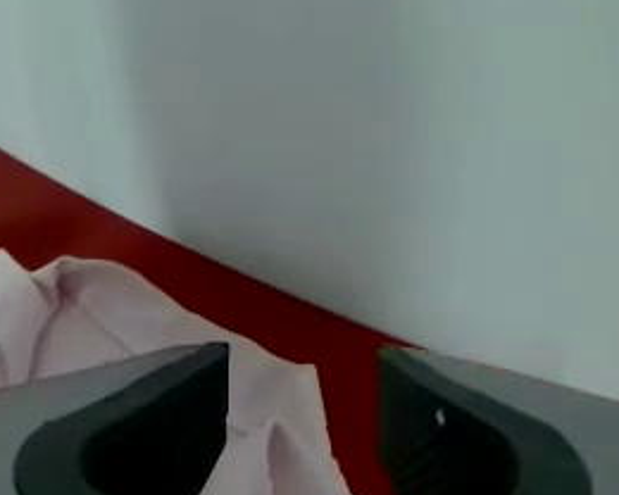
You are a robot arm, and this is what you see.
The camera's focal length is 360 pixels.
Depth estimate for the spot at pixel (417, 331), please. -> 20.5 cm
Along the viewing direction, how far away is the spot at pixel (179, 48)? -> 18.3 cm
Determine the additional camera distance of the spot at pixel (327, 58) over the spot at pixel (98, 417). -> 7.6 cm
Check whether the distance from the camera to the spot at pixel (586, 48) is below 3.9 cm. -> No
